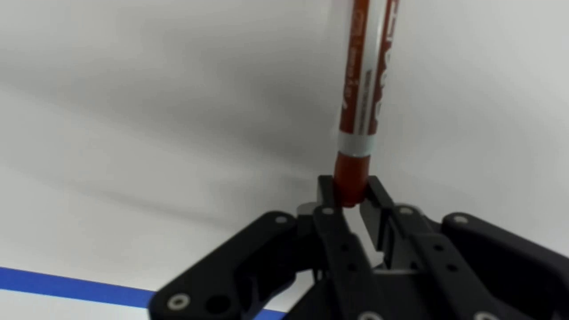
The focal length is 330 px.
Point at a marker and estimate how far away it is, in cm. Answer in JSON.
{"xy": [362, 122], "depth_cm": 14.0}
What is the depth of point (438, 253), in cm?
9.5
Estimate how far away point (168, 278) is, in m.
0.23
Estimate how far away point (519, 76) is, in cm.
17.7
